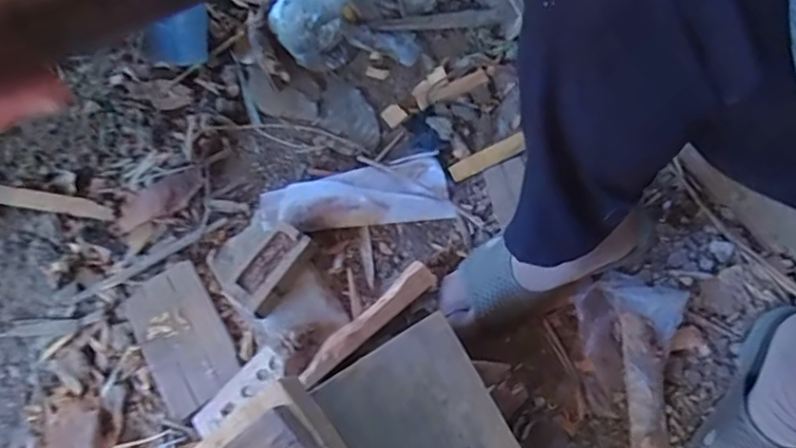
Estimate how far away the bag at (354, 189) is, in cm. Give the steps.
Edge pixels: (258, 205), (448, 185)
Physical span ≈ 23.6 cm
Apparent span = sqrt((448 - 258)^2 + (205 - 185)^2) = 191 px
Focal length ≈ 560 px
Distance from the camera = focal length * physical span / apparent span = 560 * 23.6 / 191 = 69.2 cm
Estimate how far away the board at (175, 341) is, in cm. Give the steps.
Edge pixels: (151, 278), (211, 398)
Physical span ≈ 15.4 cm
Apparent span = sqrt((211 - 151)^2 + (398 - 278)^2) = 134 px
Distance from the camera = focal length * physical span / apparent span = 560 * 15.4 / 134 = 64.4 cm
